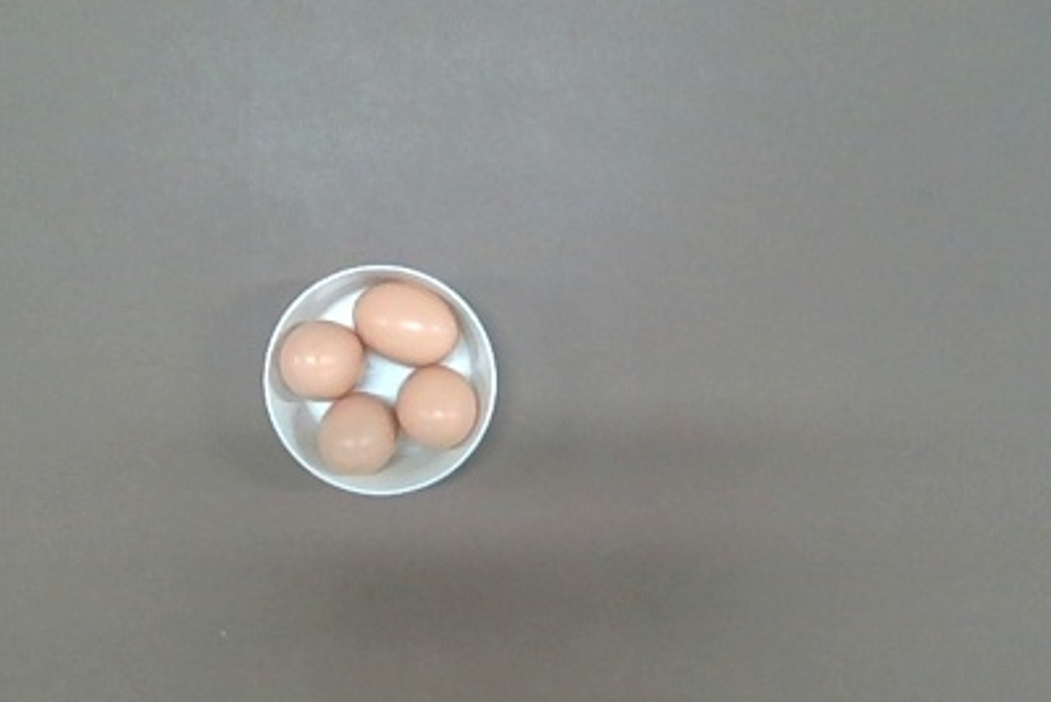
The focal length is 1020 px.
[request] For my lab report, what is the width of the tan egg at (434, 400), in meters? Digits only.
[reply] 0.041
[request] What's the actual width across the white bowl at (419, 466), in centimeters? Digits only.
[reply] 12.1
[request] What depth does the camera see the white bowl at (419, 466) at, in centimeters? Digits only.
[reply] 53.7
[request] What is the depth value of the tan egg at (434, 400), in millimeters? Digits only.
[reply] 524
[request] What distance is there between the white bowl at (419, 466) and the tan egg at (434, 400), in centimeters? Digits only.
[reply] 3.8
